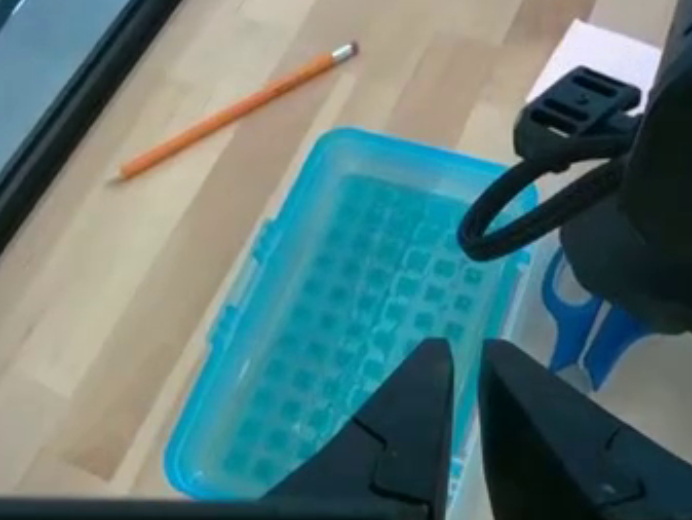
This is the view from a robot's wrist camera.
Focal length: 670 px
Could you figure out which of the surface at (1, 155) and the surface at (204, 233) is farther away?
Answer:
I'd go with the surface at (1, 155).
Compute the depth of the surface at (235, 87) in camera coordinates.
Answer:
It's 46.5cm away.
Work out which of the surface at (198, 169) and the surface at (136, 442) is closer to the camera.
Answer:
The surface at (136, 442), it seems.
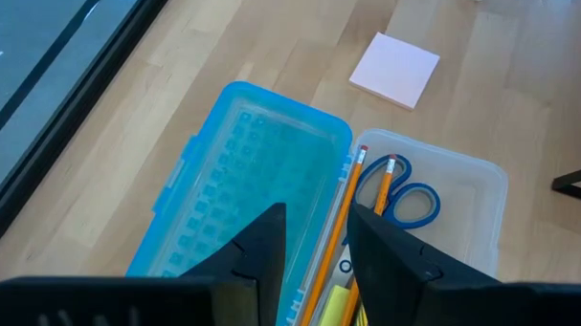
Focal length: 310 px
Could you figure out which of the surface at (33, 63) and the surface at (357, 163) is farther away?
Answer:
I'd go with the surface at (33, 63).
Compute the depth of the surface at (114, 244) in camera coordinates.
Answer:
It's 30.6cm away.
Work out which of the surface at (262, 286) and the surface at (207, 27) is closer to the camera.
Answer:
The surface at (262, 286), it seems.
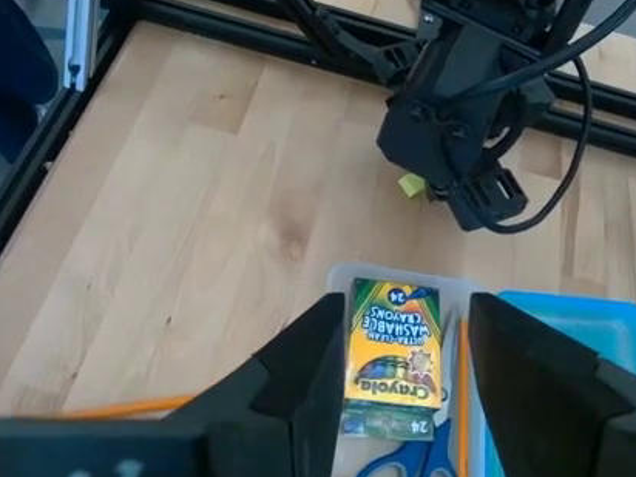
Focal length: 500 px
Could you figure out which of the surface at (610, 158) and the surface at (286, 453) is farther away?
Answer:
I'd go with the surface at (610, 158).
Compute the depth of the surface at (445, 142) in camera coordinates.
Answer:
It's 28.5cm away.
Work out which of the surface at (209, 147) and the surface at (368, 315) is closer to the camera.
Answer:
The surface at (368, 315), it seems.
